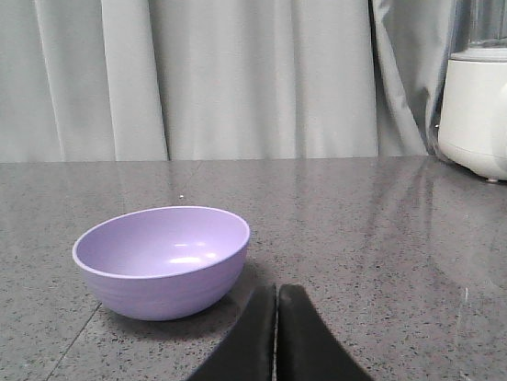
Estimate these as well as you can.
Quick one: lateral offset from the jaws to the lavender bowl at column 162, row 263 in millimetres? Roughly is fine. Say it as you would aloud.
one hundred millimetres left
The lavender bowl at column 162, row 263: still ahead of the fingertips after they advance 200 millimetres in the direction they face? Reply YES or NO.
YES
